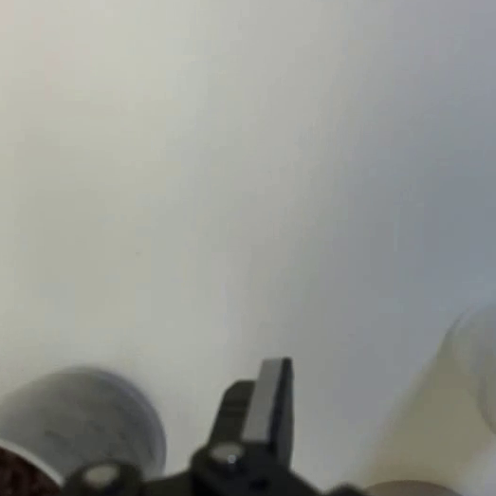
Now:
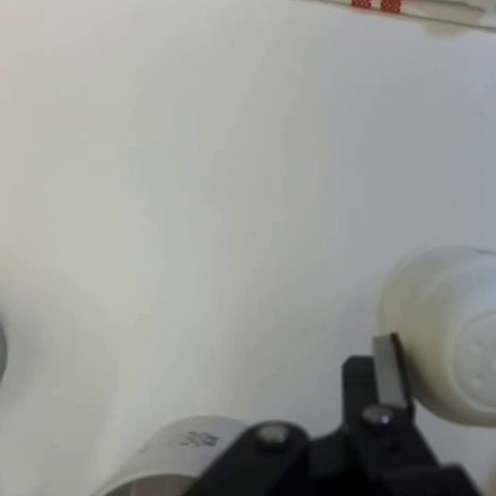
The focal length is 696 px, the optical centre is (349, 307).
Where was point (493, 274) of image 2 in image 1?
moved
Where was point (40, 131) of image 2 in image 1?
[149, 180]
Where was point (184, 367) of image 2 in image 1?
[360, 432]
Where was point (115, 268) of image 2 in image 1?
[264, 331]
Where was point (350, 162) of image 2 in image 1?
out of view
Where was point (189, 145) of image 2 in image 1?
[328, 171]
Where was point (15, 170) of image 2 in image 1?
[131, 231]
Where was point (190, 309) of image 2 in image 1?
[357, 367]
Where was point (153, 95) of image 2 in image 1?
[274, 113]
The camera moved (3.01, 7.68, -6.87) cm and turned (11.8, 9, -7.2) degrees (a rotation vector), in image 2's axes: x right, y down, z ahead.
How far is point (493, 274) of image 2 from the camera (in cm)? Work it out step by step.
In image 1: it moved, so can't triangulate
Estimated depth ~ 15.3 cm
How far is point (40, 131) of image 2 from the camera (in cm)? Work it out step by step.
In image 1: (149, 180)
Lens distortion: small
Corrected for the turn = (149, 180) rotated by (-11.8, -9, 7.2) degrees = (39, 290)
Shift in y = 290 - 131 = 159 px
Pixels from centre = 290 - 307 = -17 px
Depth = (focal length * move down - pixels from centre * move ahead) / shift = (696 * 7.68 - (-17) * (-6.87)) / 159 = (5345.28 - 116.79) / 159 = 5228.49 / 159 = 32.9 cm
